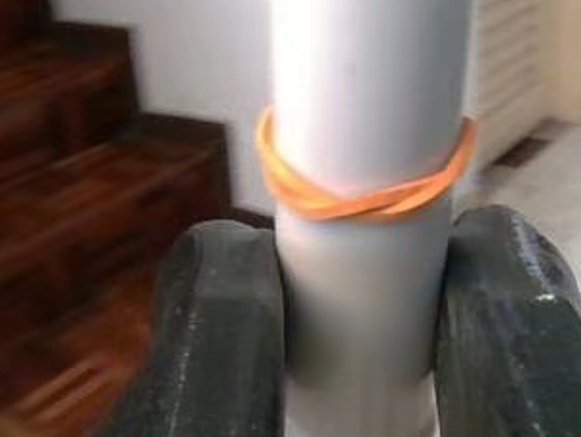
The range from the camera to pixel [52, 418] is 99.0 centimetres.
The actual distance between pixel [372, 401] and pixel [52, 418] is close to 97.8 centimetres.
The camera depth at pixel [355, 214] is 7.8 centimetres.
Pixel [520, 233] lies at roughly 9.6 centimetres from the camera.
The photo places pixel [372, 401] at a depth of 9.3 centimetres.
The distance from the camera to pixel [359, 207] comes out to 7.7 centimetres.
